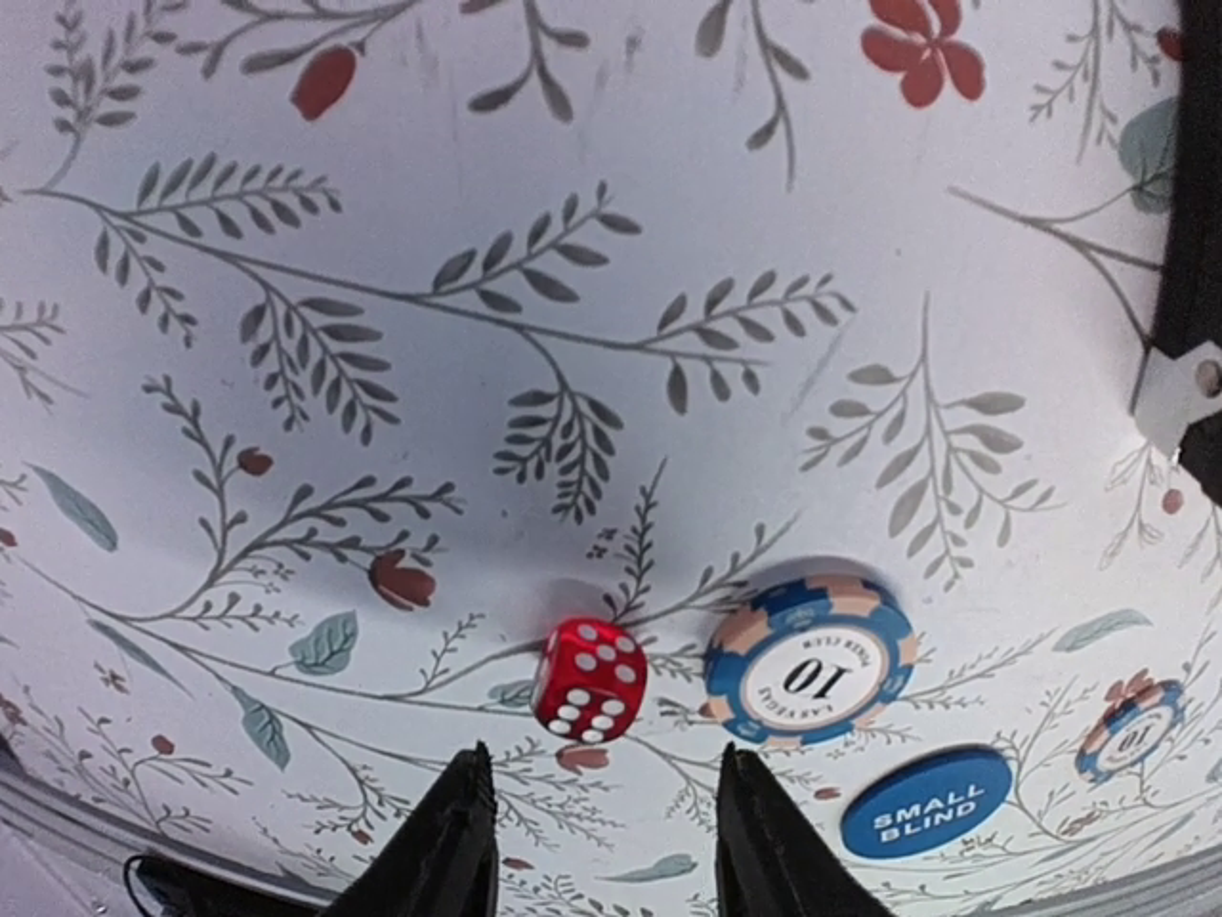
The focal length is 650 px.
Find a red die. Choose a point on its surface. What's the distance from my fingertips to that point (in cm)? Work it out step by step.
Where the fingertips would meet: pixel (607, 778), depth: about 9.4 cm
Red die: pixel (589, 679), depth: about 10.3 cm
Ahead = object depth - fingertip depth = 10.3 - 9.4 = 0.9 cm
Right of the fingertips: about -0.3 cm
Down from the fingertips: about -1.4 cm
Total distance = sqrt(ahead^2 + right^2 + down^2) = sqrt(0.9^2 + (-0.3)^2 + (-1.4)^2) = 1.7 cm
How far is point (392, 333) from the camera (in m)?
0.09
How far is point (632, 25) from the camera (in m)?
0.07
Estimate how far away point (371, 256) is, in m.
0.08
